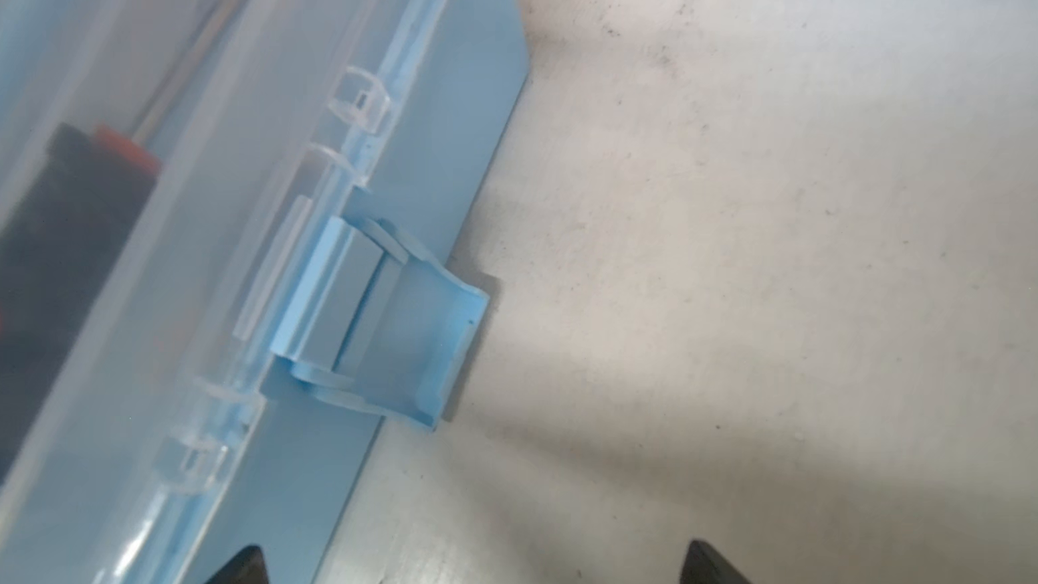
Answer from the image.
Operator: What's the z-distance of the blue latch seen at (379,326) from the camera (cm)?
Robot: 12.8 cm.
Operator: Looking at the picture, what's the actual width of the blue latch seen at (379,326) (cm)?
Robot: Maybe 4.9 cm.
